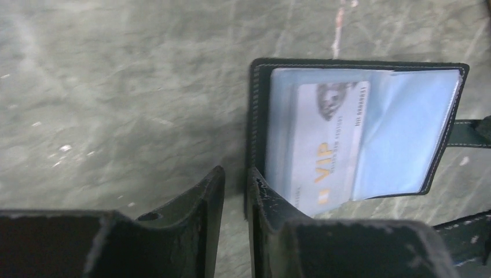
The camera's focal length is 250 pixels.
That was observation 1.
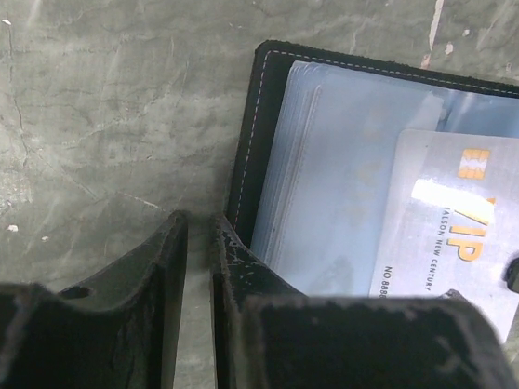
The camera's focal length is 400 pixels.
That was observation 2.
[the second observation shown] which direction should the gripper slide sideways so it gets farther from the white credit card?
left

